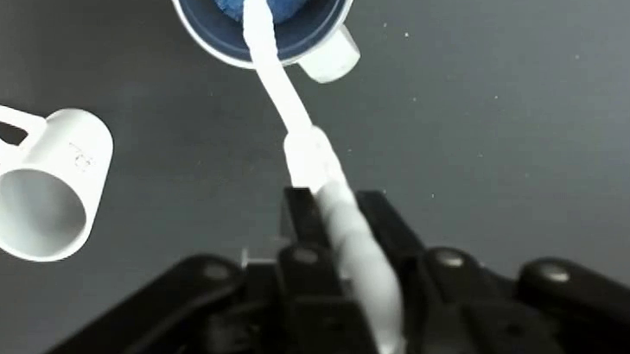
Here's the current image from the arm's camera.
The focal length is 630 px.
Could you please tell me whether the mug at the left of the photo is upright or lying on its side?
The mug at the left is lying on its side.
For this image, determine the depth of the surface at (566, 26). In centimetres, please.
About 54.9 cm.
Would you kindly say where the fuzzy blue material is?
The fuzzy blue material is inside the cup at the top of the photo.
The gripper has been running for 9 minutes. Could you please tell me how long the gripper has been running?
The gripper has been running for 9 minutes.
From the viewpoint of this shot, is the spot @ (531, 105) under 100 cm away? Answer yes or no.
Yes.
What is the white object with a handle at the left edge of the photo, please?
A white mug
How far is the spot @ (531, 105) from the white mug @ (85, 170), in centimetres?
About 38.4 cm.
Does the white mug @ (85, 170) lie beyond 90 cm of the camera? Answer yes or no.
No.
